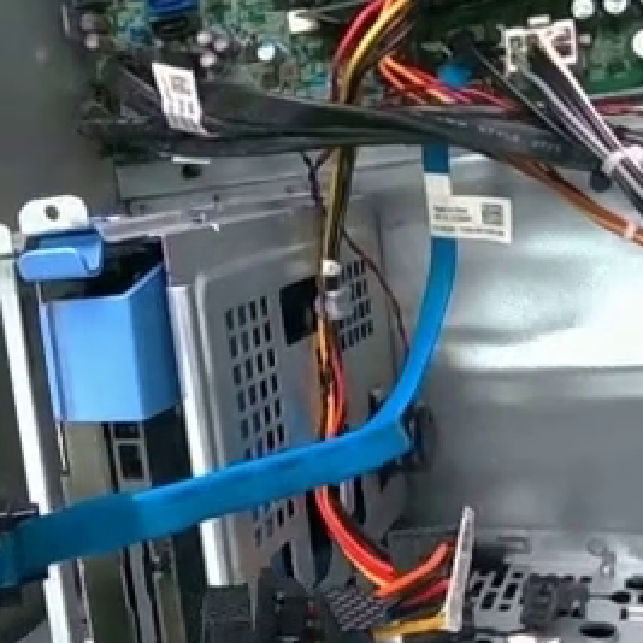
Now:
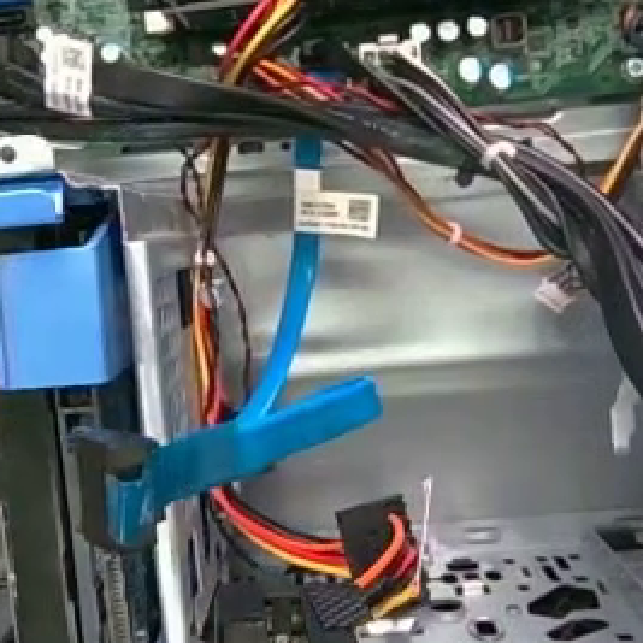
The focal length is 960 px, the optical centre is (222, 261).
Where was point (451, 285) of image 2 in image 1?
[642, 278]
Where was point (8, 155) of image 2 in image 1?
[52, 213]
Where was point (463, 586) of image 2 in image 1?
[630, 609]
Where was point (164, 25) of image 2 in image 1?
[307, 24]
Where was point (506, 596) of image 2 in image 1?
out of view
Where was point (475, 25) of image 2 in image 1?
out of view
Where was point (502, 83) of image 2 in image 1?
out of view
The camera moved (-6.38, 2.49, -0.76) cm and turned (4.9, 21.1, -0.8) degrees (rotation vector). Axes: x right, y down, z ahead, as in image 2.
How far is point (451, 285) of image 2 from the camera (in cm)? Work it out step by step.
Match in image 1: (642, 278)
Lens distortion: small
With the camera's turn undone = (642, 278) rotated by (-4.9, -21.1, 0.8) degrees = (265, 360)
Shift in x = 265 − 451 = -186 px
Pixels from centre = 265 − 222 = 43 px
Depth = (focal length × move right − pixels from centre × move ahead) / shift = (960 × (-6.38) − 43 × (-0.76)) / (-186) = (-6124.8 − (-32.68)) / (-186) = -6092.12 / (-186) = 32.8 cm
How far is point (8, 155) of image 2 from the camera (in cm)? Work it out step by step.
Match in image 1: (52, 213)
Lens distortion: small
With the camera's turn undone = (52, 213) rotated by (-4.9, -21.1, 0.8) degrees = (-358, 290)
Shift in x = -358 − 8 = -366 px
Pixels from centre = -358 − 222 = -580 px
Depth = (focal length × move right − pixels from centre × move ahead) / shift = (960 × (-6.38) − (-580) × (-0.76)) / (-366) = (-6124.8 − 440.8) / (-366) = -6565.6 / (-366) = 17.9 cm
